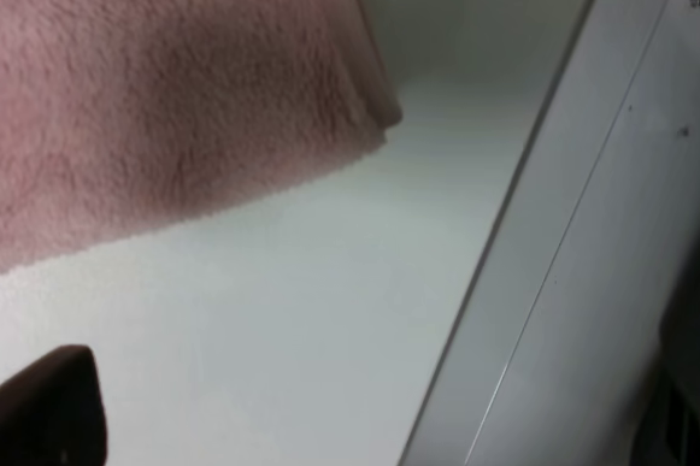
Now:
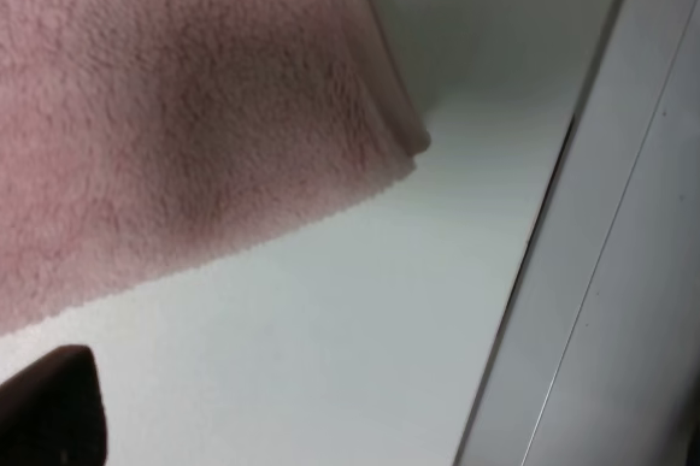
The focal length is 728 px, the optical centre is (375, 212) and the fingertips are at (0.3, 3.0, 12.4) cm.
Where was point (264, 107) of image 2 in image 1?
[233, 69]
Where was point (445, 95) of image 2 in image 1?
[418, 75]
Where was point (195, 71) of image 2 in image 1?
[162, 26]
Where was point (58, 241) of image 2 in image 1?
[10, 196]
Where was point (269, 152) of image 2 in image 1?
[237, 116]
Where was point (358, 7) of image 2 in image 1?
out of view
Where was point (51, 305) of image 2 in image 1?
[0, 262]
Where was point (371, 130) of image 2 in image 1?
[343, 99]
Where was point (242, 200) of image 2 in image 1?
[207, 164]
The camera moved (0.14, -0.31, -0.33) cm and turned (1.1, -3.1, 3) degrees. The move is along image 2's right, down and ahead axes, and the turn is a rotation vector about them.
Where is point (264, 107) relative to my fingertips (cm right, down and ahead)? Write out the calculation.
Match in image 1: (233, 69)
Lens distortion: small
Without the rotation = (233, 69) rotated by (-1.1, 3.1, -3) degrees = (267, 91)
Shift in y = 91 − 107 = -16 px
Pixels from centre = 91 − 212 = -121 px
Depth = (focal length × move down − pixels from centre × move ahead) ÷ shift = (728 × (-0.31) − (-121) × (-0.33)) ÷ (-16) = (-225.68 − 39.93) ÷ (-16) = -265.61 ÷ (-16) = 16.6 cm
Right of the camera = (x − centre x) × depth ÷ focal length = (264 − 375) × 16.6 ÷ 728 = -2.5 cm
Down from the camera = (y − centre y) × depth ÷ focal length = (107 − 212) × 16.6 ÷ 728 = -2.4 cm
Offset = (right, down, depth) − fingertips = (-2.5, -2.4, 16.6) − (0.3, 3.0, 12.4) = (-2.8, -5.4, 4.2) cm
Between the fingers? no
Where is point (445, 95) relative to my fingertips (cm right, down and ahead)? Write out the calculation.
Match in image 1: (418, 75)
Lens distortion: small
Without the rotation = (418, 75) rotated by (-1.1, 3.1, -3) degrees = (451, 86)
Shift in y = 86 − 95 = -9 px, too small to triangulate
Depth by eye ≈ 18.7 cm
Right of the camera = (x − centre x) × depth ÷ focal length = (445 − 375) × 18.7 ÷ 728 = 1.8 cm
Down from the camera = (y − centre y) × depth ÷ focal length = (95 − 212) × 18.7 ÷ 728 = -3.0 cm
Offset = (right, down, depth) − fingertips = (1.8, -3.0, 18.7) − (0.3, 3.0, 12.4) = (1.5, -6.0, 6.3) cm
Between the fingers? no
